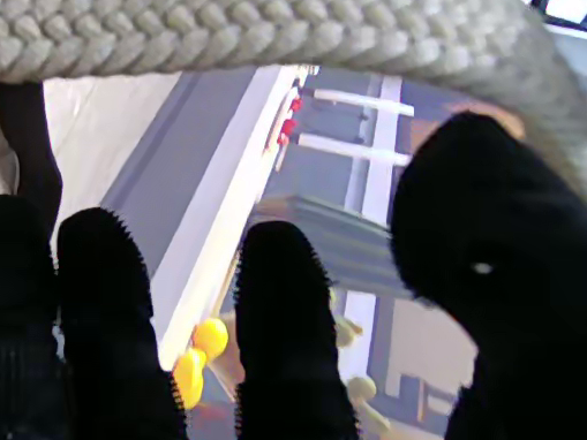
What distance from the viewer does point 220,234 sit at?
65.0 centimetres

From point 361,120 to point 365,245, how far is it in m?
0.25

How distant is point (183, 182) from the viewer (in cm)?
70.4

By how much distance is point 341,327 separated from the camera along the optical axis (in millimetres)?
590

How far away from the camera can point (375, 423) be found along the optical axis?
52.0 centimetres

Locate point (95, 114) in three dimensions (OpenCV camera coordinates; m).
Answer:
(-0.165, -0.089, 0.508)

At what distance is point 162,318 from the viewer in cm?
55.0

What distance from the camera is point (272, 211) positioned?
27.32 inches

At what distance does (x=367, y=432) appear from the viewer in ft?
1.68

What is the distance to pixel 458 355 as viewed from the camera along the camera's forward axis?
0.60 meters

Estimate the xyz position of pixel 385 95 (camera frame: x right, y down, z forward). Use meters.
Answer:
(0.121, -0.175, 0.950)

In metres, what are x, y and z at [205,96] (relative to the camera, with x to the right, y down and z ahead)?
(-0.119, -0.167, 0.850)

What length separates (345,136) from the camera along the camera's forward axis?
841mm
